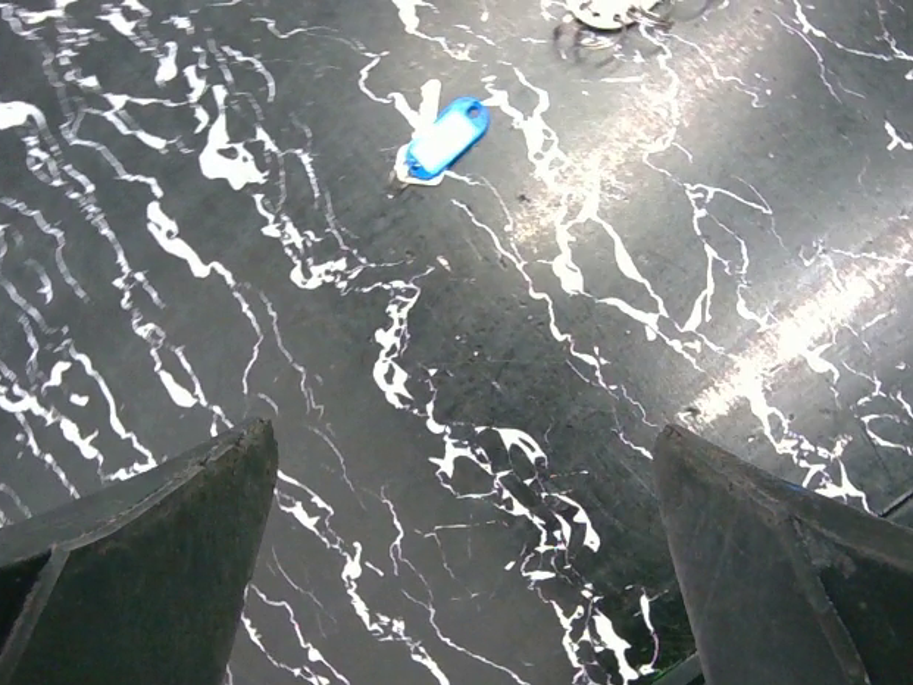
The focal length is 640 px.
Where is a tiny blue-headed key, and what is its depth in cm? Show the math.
Location: (459, 125)
Opposite edges: (410, 174), (481, 103)
Size in the image = √((481 − 410)² + (174 − 103)²) = 100 px
Actual size ≈ 5.0 cm
Distance from the camera = focal length × actual size / size in the image = 640 × 5.0 / 100 = 32.0 cm
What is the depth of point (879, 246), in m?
0.29
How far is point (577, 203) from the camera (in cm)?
31.4
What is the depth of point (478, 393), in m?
0.33
